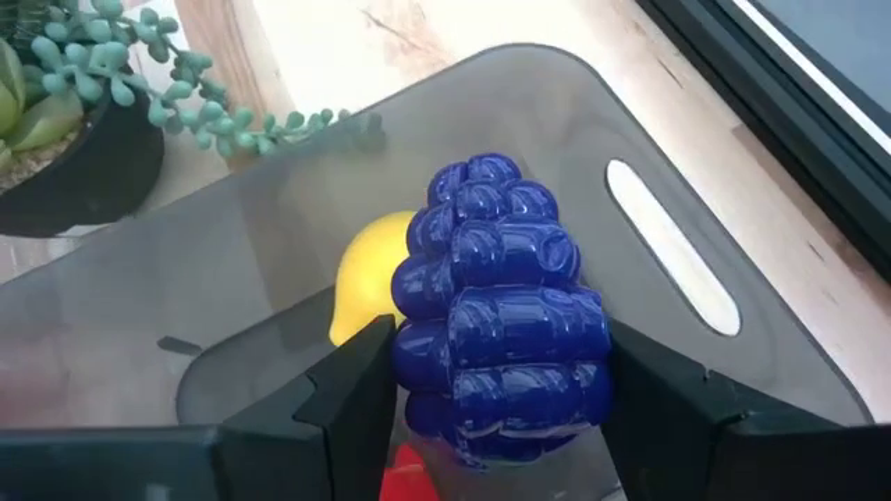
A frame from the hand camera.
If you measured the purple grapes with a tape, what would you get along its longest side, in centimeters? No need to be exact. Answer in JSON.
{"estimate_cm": 6}
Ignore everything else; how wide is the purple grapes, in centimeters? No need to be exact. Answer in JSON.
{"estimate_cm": 4}
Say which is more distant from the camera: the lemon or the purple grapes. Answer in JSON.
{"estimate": "lemon"}
